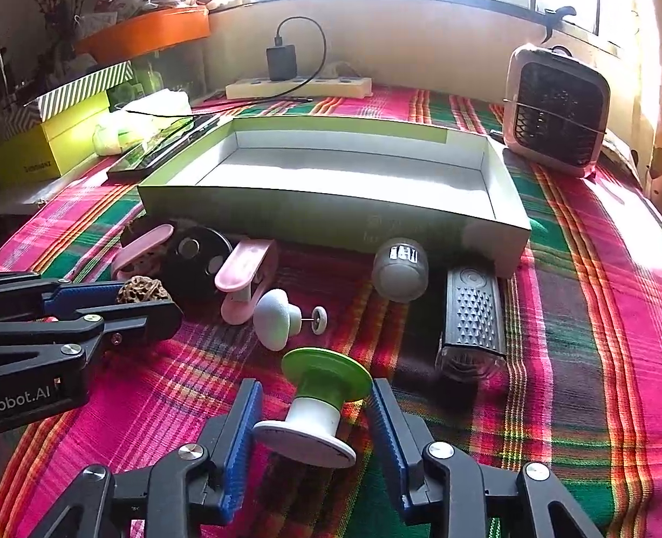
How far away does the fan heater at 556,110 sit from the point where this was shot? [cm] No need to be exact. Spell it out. twenty-six centimetres
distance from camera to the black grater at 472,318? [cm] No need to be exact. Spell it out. thirteen centimetres
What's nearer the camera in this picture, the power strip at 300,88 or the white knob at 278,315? the white knob
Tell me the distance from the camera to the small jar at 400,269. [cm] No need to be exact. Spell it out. fifteen centimetres
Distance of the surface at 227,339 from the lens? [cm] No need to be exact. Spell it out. fifteen centimetres
